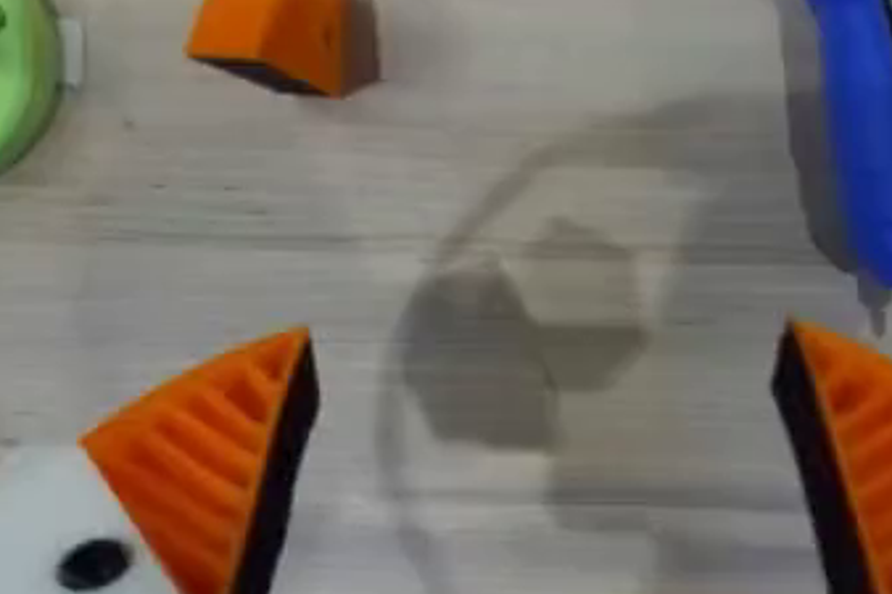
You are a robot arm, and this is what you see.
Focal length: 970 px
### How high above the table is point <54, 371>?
0.0 centimetres

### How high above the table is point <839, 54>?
3.4 centimetres

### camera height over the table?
34.1 centimetres

